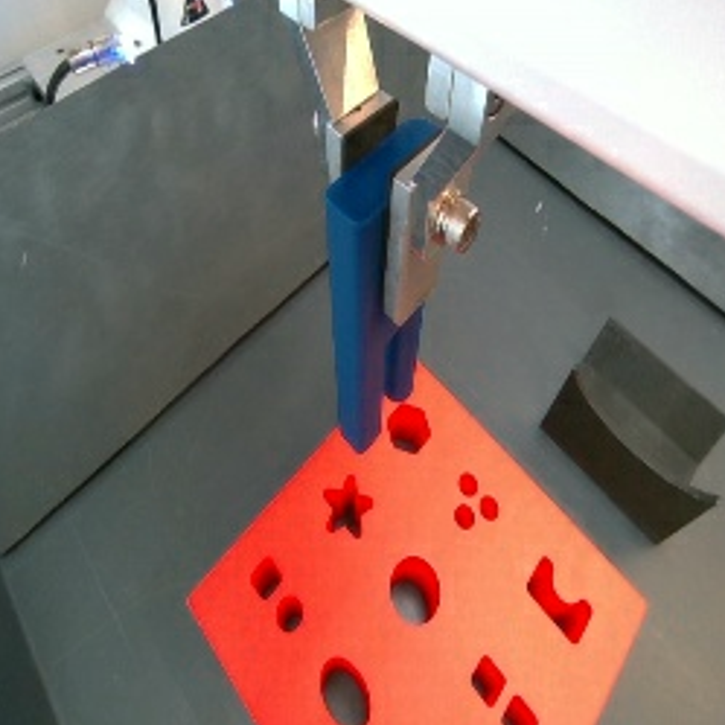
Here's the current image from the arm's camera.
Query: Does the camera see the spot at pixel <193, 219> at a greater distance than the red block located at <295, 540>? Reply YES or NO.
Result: YES
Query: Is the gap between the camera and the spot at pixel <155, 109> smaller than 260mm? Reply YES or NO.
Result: NO
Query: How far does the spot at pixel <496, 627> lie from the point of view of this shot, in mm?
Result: 311mm
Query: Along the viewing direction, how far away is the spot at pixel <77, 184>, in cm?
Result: 36.5cm
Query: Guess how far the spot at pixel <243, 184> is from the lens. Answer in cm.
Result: 44.0cm
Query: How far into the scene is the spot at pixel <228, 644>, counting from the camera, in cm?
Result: 30.0cm
